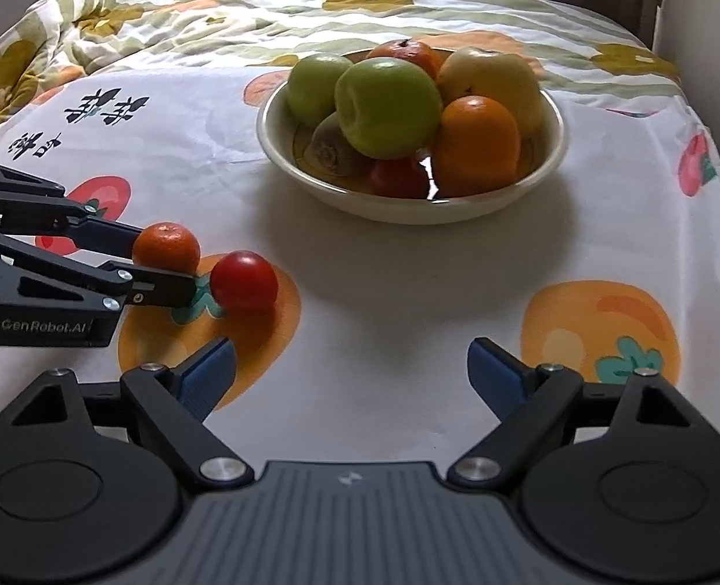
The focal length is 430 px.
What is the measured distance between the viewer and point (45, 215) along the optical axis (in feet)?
0.571

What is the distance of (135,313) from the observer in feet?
0.693

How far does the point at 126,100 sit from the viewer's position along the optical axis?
0.368 metres

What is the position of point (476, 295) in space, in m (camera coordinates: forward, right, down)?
(0.208, 0.057, 0.002)

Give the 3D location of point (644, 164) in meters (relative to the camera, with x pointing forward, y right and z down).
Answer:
(0.260, 0.212, -0.087)

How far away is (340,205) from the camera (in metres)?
0.216

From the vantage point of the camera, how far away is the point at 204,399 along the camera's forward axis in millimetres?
106

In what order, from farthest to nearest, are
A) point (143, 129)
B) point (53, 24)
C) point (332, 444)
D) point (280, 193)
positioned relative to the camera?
point (53, 24) → point (143, 129) → point (280, 193) → point (332, 444)

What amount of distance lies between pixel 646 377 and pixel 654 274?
6.41 inches

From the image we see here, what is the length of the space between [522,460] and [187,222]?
0.789ft

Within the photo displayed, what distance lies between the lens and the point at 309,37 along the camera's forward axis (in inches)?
33.84

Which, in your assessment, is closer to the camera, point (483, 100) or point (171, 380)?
point (171, 380)

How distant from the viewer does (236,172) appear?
27.6 cm

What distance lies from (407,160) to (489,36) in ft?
2.670

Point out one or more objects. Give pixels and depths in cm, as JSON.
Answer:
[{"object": "rumpled quilt", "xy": [70, 28], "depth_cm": 87.9}, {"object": "bowl", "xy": [404, 208], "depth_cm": 20.2}]

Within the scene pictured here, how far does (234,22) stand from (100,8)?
1.968 feet

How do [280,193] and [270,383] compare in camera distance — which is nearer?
[270,383]

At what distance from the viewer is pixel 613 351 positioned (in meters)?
0.182
